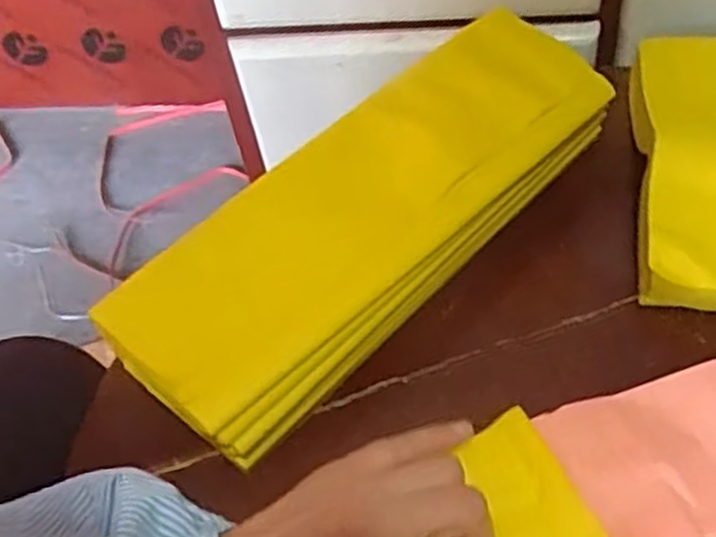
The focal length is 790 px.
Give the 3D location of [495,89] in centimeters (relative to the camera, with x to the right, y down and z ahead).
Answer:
(9.1, -11.8, 51.7)

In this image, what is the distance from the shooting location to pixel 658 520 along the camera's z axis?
385mm

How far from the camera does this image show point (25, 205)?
4.443 feet

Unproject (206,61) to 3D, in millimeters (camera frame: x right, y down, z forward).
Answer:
(-261, -359, 1401)

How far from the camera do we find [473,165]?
0.50m

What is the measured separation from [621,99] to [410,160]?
0.854 feet

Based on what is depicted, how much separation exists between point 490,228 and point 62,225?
0.98 meters

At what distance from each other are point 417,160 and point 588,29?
0.32m

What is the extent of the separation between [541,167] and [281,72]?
322 mm

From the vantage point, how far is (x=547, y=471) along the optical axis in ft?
1.27

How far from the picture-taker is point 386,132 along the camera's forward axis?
0.50 meters

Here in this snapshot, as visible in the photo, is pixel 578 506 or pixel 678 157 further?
pixel 678 157

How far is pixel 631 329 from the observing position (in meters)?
0.49

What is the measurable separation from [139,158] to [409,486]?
3.865 ft

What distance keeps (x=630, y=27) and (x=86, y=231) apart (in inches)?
36.60

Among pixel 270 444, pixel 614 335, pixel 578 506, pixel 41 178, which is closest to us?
pixel 578 506

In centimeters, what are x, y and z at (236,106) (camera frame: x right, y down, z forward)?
(-21.9, -29.4, 146.1)

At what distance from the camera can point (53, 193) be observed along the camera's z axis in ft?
4.50

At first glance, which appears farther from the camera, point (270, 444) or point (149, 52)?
point (149, 52)

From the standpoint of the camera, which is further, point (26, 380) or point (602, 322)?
point (26, 380)

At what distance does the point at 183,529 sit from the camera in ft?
1.16

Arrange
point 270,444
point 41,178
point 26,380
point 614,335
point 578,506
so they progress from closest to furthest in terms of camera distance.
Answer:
point 578,506 → point 270,444 → point 614,335 → point 26,380 → point 41,178

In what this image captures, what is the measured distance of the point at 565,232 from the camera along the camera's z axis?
1.896 feet
